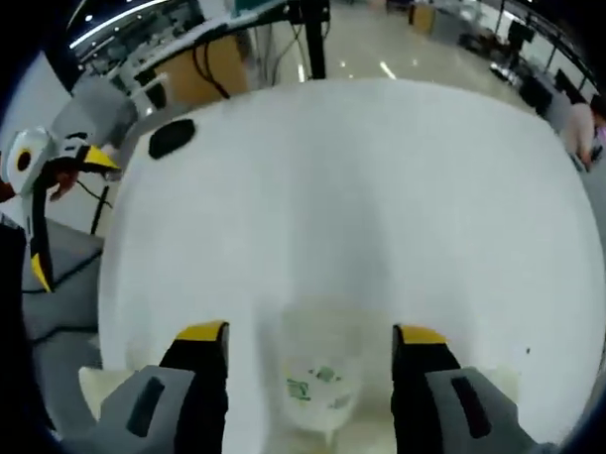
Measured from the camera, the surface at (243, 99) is 31cm away.
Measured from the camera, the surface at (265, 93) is 31cm away.
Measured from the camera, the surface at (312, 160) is 24cm away.
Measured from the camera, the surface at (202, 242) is 21cm away.
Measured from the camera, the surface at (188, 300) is 19cm away.
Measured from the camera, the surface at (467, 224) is 18cm away.
